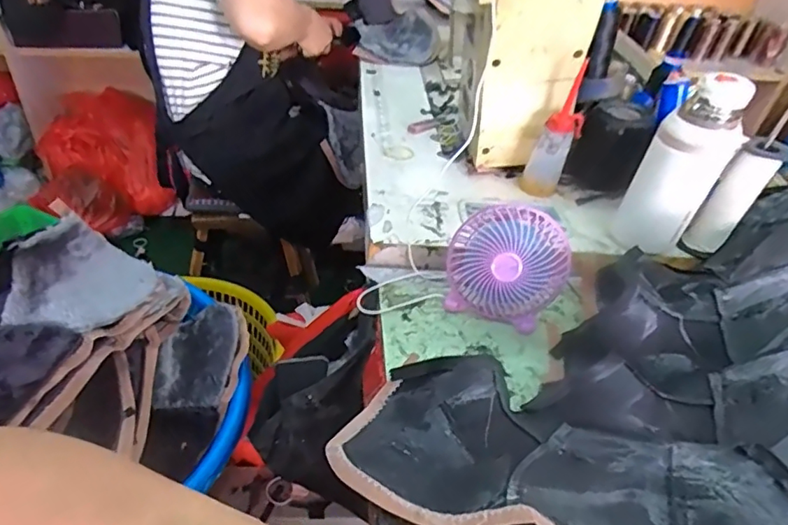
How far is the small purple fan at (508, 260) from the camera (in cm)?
64.4
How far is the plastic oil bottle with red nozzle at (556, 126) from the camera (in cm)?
77.9
